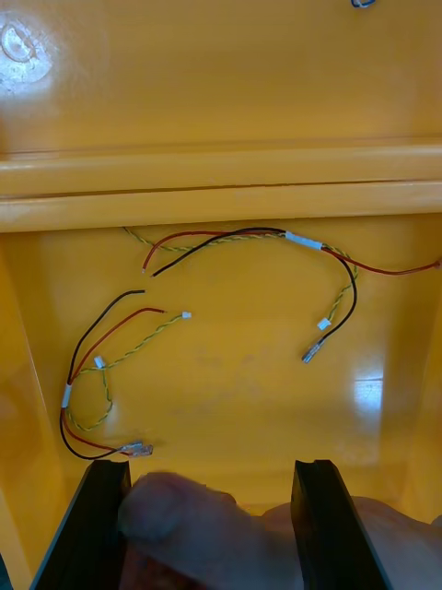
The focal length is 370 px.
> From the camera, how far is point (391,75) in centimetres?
Around 20.5 centimetres.
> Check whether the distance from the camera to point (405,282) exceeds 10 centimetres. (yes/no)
Yes.
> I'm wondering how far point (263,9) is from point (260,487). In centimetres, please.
About 34.8 centimetres, straight-line.
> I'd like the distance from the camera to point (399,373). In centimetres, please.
It's 28.0 centimetres away.
